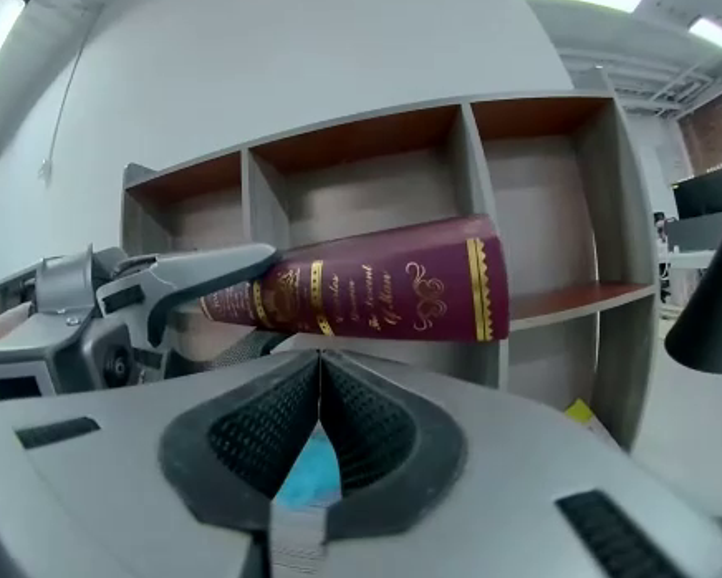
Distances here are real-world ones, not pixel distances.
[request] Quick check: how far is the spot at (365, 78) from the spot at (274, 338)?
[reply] about 19.5 inches
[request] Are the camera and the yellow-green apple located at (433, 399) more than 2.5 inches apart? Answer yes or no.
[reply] I don't see a yellow-green apple.
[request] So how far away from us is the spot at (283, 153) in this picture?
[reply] about 13.0 inches
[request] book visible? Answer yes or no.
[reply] yes
